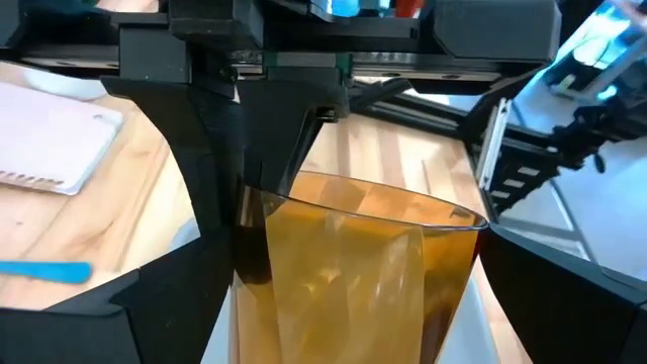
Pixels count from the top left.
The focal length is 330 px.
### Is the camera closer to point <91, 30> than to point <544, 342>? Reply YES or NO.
NO

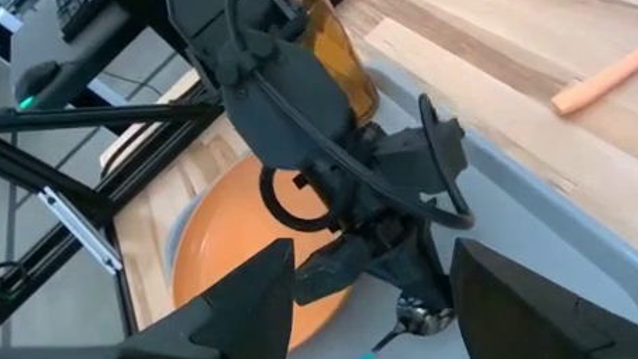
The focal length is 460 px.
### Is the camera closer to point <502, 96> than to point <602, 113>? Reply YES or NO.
NO

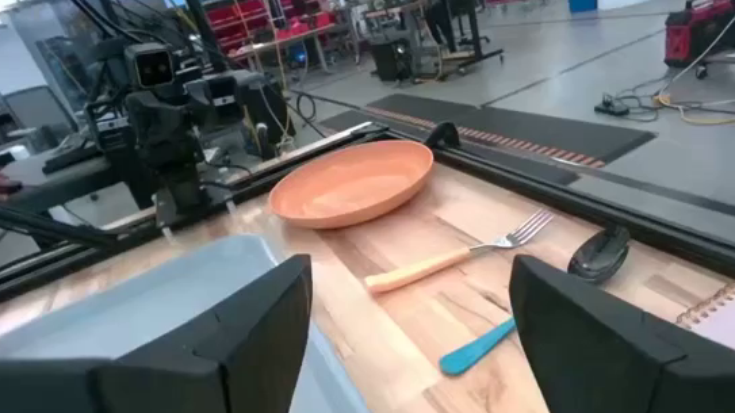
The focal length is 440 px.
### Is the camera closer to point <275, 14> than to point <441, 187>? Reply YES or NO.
NO

